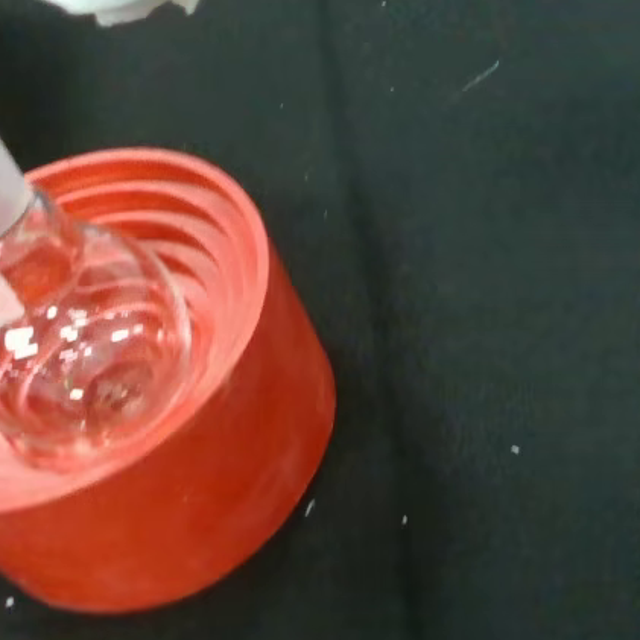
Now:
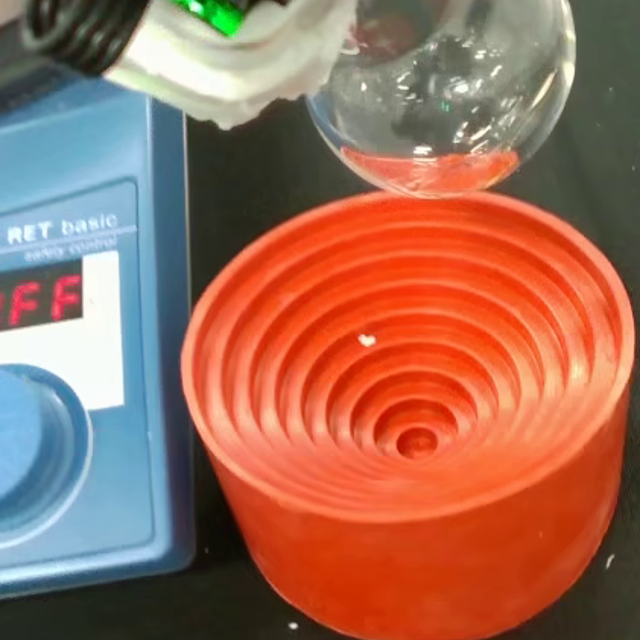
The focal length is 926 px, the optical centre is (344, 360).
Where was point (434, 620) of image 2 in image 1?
[116, 588]
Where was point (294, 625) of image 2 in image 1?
[10, 602]
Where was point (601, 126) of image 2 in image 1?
[369, 45]
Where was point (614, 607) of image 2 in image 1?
[302, 553]
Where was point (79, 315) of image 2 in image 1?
out of view
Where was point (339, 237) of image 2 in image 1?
hidden
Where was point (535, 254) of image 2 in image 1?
[201, 210]
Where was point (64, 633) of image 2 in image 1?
out of view
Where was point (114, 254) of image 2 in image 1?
out of view
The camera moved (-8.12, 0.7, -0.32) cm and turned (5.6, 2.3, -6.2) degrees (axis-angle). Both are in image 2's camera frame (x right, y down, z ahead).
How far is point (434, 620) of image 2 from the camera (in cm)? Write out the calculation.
In image 1: (116, 588)
Lens distortion: small
With the camera's turn undone = (116, 588) rotated by (-5.6, -2.3, 6.2) degrees = (40, 660)
Disparity in x = 40 - 434 = -394 px
Pixels from centre = 40 - 344 = -304 px
Depth = (focal length · move right - pixels from centre · move ahead) / disparity = (926 · (-8.12) - (-304) · (-0.32)) / (-394) = (-7519.12 - 97.28) / (-394) = -7616.4 / (-394) = 19.3 cm
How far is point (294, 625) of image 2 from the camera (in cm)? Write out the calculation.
In image 1: (10, 602)
Lens distortion: small
With the camera's turn undone = (10, 602) rotated by (-5.6, -2.3, 6.2) degrees = (-74, 664)
Disparity in x = -74 - 294 = -368 px
Pixels from centre = -74 - 344 = -418 px
Depth = (focal length · move right - pixels from centre · move ahead) / disparity = (926 · (-8.12) - (-418) · (-0.32)) / (-368) = (-7519.12 - 133.76) / (-368) = -7652.88 / (-368) = 20.8 cm
